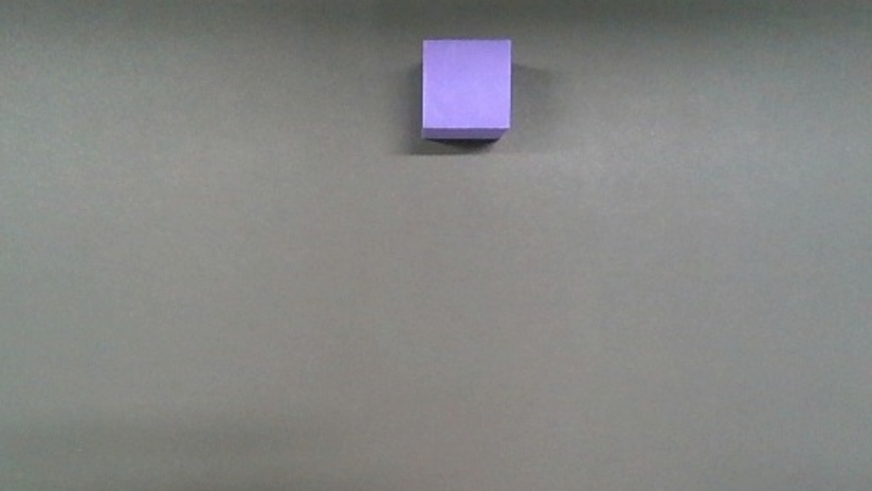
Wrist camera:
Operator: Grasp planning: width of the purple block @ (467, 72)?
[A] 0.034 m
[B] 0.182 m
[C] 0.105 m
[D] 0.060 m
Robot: [D] 0.060 m
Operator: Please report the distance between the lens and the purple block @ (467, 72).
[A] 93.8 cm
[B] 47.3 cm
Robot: [B] 47.3 cm
